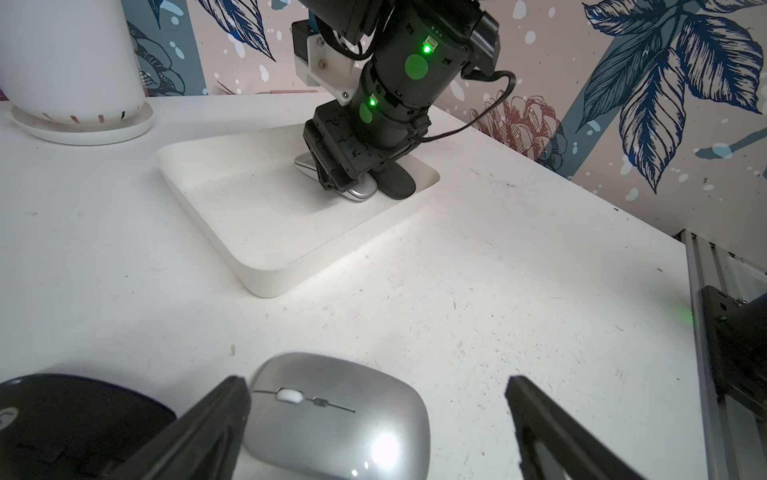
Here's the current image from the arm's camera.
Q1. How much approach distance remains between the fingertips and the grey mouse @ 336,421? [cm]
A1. Close to 2.7 centimetres.

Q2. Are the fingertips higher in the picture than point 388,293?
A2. No.

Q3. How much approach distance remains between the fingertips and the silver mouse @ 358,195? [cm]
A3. Close to 24.7 centimetres.

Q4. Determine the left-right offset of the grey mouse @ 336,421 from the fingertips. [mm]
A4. It's 24 millimetres left.

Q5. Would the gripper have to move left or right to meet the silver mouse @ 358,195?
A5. Left!

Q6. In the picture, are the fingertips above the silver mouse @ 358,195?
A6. No.

